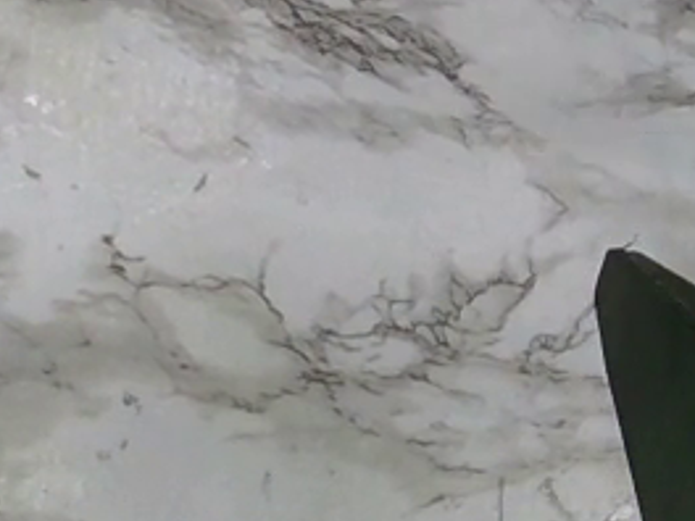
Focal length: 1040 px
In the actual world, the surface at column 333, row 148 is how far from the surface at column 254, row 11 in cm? ~5.4 centimetres
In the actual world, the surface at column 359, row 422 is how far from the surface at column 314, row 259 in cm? ~5.8 centimetres
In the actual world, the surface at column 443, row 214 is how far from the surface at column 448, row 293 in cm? ~2.7 centimetres
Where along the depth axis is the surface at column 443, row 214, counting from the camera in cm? ~36.1 centimetres
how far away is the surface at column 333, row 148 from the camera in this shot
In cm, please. ~35.3 centimetres
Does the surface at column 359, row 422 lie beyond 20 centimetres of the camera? Yes
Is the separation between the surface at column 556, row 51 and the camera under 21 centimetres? No
